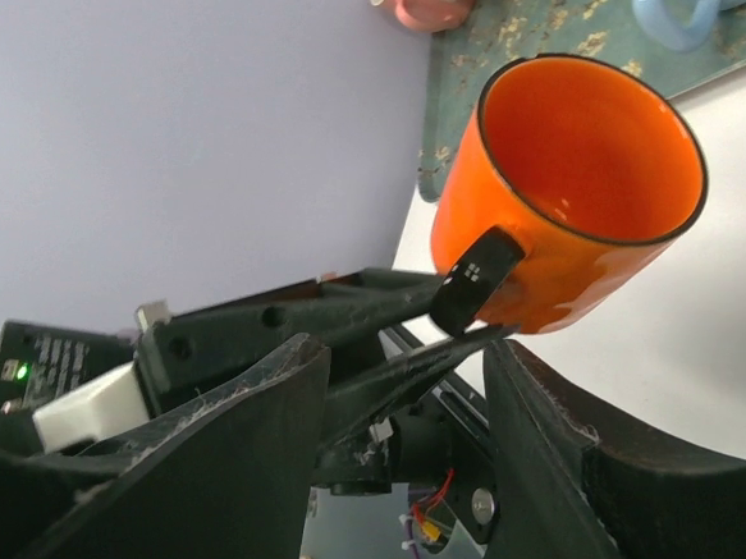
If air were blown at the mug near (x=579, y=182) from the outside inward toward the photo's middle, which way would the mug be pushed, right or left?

left

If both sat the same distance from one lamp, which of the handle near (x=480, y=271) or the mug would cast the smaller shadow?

the handle

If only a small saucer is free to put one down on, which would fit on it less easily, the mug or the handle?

the mug

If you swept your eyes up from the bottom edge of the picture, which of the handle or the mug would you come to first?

the handle

